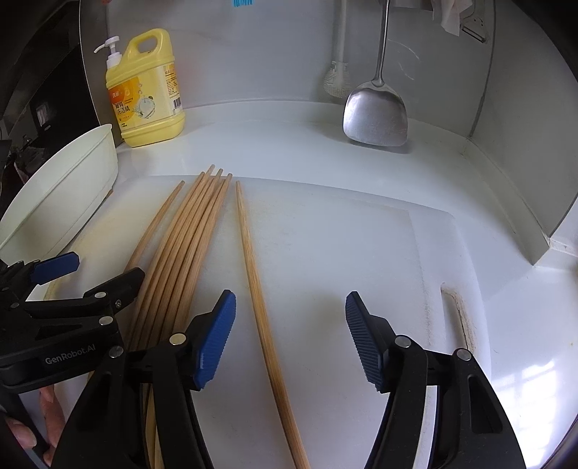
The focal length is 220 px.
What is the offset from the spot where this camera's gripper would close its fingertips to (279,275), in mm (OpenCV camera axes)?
(-8, -18, 10)

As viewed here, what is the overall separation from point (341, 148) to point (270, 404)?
0.963 feet

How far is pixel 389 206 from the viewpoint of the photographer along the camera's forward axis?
18.4 cm

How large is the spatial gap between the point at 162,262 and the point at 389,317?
0.155 metres

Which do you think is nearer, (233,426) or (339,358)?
(233,426)

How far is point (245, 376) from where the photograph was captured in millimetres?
100

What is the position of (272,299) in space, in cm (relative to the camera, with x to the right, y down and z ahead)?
(-1.0, 3.2, 12.9)

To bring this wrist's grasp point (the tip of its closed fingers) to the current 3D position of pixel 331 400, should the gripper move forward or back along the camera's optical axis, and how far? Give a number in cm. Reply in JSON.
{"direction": "back", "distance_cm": 3.7}

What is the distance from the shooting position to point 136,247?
154 mm

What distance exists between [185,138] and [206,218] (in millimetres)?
251

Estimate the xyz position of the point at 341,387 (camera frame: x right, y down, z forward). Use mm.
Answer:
(26, 73, 97)

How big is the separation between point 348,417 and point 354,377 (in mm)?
23

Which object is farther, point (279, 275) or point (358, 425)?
point (279, 275)

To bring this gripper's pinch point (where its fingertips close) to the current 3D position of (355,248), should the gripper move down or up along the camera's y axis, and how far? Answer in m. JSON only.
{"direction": "up", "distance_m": 0.035}

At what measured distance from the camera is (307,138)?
29.5 centimetres

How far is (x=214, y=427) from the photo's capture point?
0.263 feet

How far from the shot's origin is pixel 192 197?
0.181m

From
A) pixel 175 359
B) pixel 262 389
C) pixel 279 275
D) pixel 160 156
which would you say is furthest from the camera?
pixel 160 156

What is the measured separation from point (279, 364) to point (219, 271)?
71 mm

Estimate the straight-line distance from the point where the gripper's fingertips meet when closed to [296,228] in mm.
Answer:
61

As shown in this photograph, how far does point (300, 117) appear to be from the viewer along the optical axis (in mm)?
338

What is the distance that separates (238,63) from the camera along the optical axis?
274 millimetres

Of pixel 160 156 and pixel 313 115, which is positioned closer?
pixel 160 156

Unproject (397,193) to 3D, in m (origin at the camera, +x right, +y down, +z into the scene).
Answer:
(0.115, -0.057, 0.215)

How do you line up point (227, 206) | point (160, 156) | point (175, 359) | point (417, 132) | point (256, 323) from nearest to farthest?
1. point (175, 359)
2. point (256, 323)
3. point (227, 206)
4. point (160, 156)
5. point (417, 132)

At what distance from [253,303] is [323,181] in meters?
0.151

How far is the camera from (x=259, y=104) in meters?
0.327
